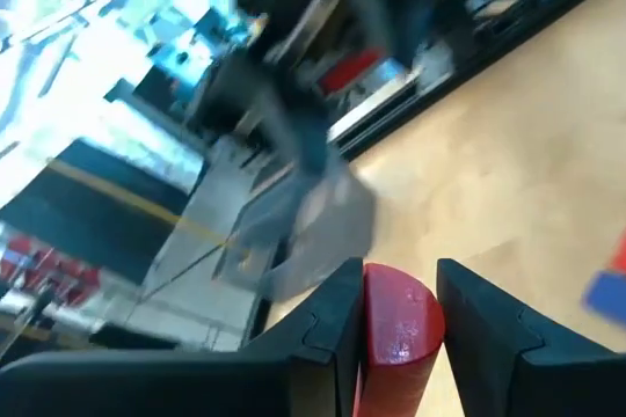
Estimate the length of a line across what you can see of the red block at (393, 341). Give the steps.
Real size ≈ 1.8 cm
Edges: (366, 340), (441, 345)
Size in the image = sqrt((441 - 366)^2 + (345 - 340)^2) = 75 px
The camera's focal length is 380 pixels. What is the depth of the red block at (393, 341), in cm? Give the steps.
Distance = focal length * real size / size in the image = 380 * 1.8 / 75 = 9.1 cm
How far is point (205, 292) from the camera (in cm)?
316.8
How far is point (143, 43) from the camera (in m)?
3.697
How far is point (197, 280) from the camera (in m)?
3.456
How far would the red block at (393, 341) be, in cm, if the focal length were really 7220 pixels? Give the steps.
Distance = focal length * real size / size in the image = 7220 * 1.8 / 75 = 173.3 cm
